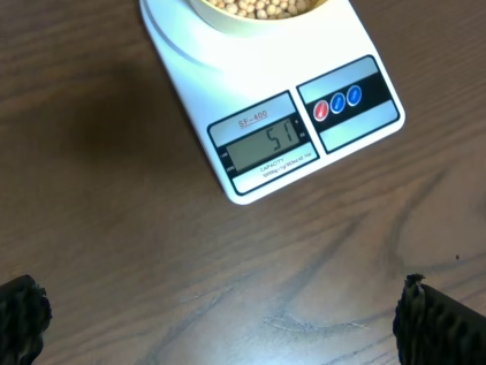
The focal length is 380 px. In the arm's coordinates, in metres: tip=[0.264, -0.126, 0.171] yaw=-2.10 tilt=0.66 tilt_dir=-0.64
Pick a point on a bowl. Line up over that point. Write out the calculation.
Bowl: pixel (237, 25)
Going straight down, the gripper lands at: (204, 268)
Error right in the picture ≈ 0.016 m
Error up in the picture ≈ 0.149 m
Picture right, in the arm's axes = (cos(yaw), sin(yaw)) = (cos(-2.10), sin(-2.10)) = (-0.505, -0.863)
Picture up, in the arm's axes = (-sin(yaw), cos(yaw)) = (0.863, -0.505)
Move = error right × picture right + error up × picture up = 0.016 × (-0.505, -0.863) + 0.149 × (0.863, -0.505) = (0.121, -0.089) m
Goal = tip + move = (0.264, -0.126) + (0.121, -0.089) = (0.385, -0.215) m
Length of the move = √(0.121² + (-0.089)²) = 0.150 m
Lined up before the move (within 0.02 m)? 0.150 ≥ 0.02, so no
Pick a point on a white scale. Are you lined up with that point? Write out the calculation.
White scale: pixel (288, 96)
Going straight down, the gripper lands at: (204, 268)
Error right in the picture ≈ 0.059 m
Error up in the picture ≈ 0.124 m
Picture right, in the arm's axes = (cos(yaw), sin(yaw)) = (cos(-2.10), sin(-2.10)) = (-0.505, -0.863)
Picture up, in the arm's axes = (-sin(yaw), cos(yaw)) = (0.863, -0.505)
Move = error right × picture right + error up × picture up = 0.059 × (-0.505, -0.863) + 0.124 × (0.863, -0.505) = (0.077, -0.114) m
Goal = tip + move = (0.264, -0.126) + (0.077, -0.114) = (0.341, -0.240) m
Length of the move = √(0.077² + (-0.114)²) = 0.138 m
Lined up (within 0.02 m)? 0.138 ≥ 0.02, so no
